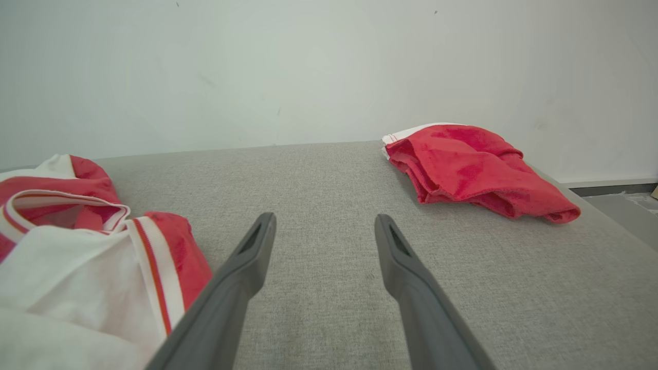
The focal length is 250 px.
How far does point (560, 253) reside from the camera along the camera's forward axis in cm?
21.3

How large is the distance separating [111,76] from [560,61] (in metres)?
1.13

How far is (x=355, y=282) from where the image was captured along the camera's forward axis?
19.0 cm

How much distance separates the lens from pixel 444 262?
204mm

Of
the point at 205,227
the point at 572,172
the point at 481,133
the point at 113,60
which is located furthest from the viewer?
the point at 572,172

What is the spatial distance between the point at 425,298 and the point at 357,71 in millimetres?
628

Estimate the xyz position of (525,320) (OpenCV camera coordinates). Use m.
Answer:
(0.135, 0.093, 0.166)

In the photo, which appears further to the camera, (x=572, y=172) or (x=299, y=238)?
(x=572, y=172)

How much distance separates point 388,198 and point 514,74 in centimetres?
63.2

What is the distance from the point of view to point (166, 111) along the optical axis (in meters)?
0.64

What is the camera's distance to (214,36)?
0.56 metres

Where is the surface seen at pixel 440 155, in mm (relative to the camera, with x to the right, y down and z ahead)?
(113, -29, 251)

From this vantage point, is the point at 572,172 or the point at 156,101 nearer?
the point at 156,101

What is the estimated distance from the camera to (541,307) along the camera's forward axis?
17.4cm

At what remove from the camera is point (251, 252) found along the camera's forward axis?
0.09m

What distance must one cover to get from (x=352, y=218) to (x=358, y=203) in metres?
0.03

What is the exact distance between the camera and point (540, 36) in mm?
594

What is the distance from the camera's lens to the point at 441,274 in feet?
0.64

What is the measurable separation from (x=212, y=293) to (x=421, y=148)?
23.7 cm

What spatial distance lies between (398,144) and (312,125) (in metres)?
0.42

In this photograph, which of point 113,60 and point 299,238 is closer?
point 299,238

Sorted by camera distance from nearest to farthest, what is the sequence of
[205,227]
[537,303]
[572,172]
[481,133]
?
1. [537,303]
2. [205,227]
3. [481,133]
4. [572,172]

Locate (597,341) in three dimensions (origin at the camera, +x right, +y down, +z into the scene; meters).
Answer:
(0.177, 0.103, 0.153)
